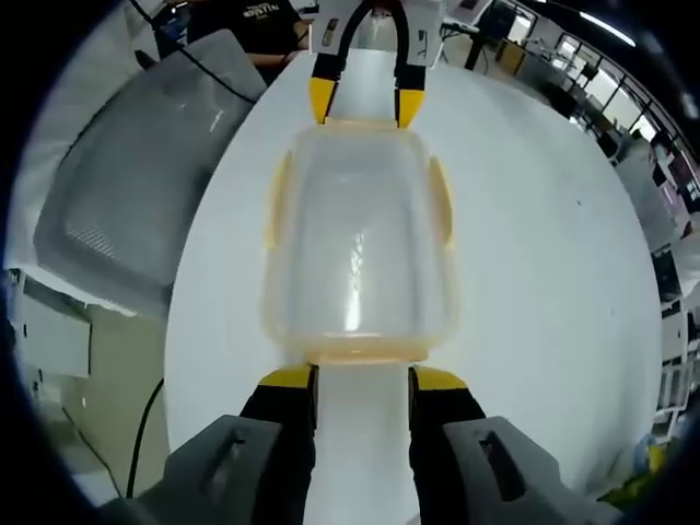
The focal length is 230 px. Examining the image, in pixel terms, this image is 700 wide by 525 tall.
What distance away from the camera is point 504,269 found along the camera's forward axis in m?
0.208

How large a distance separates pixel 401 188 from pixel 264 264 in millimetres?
158

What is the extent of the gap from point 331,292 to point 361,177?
128mm

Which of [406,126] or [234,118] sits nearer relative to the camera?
[406,126]

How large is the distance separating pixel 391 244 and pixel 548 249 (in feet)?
0.698

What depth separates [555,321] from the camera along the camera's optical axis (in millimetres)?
191

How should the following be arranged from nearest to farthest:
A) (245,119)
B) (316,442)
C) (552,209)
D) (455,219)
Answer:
(316,442)
(455,219)
(552,209)
(245,119)

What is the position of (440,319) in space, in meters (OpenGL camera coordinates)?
(0.069, -0.046, -0.186)

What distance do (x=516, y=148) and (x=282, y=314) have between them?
43.2 centimetres

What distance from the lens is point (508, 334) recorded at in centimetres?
18.4

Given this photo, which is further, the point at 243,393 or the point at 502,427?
the point at 243,393

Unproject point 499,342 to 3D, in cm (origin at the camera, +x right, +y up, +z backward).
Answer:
(13.1, -7.2, -18.1)

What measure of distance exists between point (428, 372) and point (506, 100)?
0.657 metres

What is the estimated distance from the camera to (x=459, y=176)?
24.9 centimetres

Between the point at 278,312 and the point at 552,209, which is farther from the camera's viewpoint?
the point at 552,209

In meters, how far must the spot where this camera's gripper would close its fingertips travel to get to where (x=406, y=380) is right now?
0.059

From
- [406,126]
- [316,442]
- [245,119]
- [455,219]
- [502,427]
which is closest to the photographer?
[502,427]

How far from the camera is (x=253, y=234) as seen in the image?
8.10 inches

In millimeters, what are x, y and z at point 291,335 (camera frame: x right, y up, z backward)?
(-54, -55, -175)

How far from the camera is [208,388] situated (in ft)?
0.494

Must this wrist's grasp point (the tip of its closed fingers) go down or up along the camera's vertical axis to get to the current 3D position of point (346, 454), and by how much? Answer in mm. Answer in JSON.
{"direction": "down", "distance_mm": 96}

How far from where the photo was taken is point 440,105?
12.41 inches

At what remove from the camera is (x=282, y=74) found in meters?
0.350

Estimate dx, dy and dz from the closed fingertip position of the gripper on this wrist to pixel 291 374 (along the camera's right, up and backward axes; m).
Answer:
(-0.042, 0.006, 0.033)

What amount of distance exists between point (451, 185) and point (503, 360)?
0.643 feet

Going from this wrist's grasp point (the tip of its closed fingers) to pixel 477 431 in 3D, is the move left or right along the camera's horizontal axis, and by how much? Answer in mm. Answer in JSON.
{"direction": "right", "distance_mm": 25}

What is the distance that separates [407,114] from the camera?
0.160 metres
